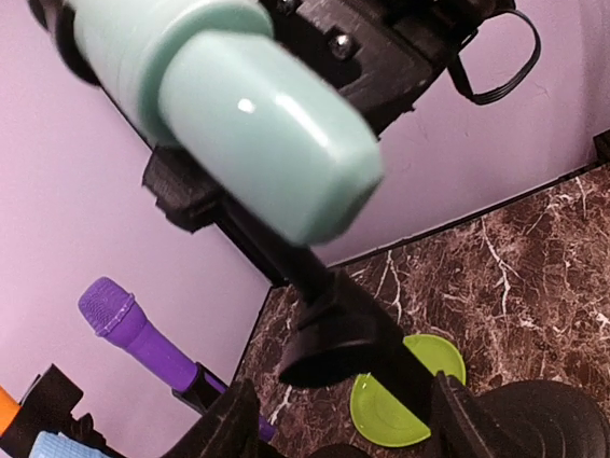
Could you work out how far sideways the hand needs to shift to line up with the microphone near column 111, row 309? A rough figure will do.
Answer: Left: 18 cm
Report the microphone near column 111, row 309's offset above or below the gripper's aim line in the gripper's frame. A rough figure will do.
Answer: Down: 9 cm
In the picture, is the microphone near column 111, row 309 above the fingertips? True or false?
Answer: True
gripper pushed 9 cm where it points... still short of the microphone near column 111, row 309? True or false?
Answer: True
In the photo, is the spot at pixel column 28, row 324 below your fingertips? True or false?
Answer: False
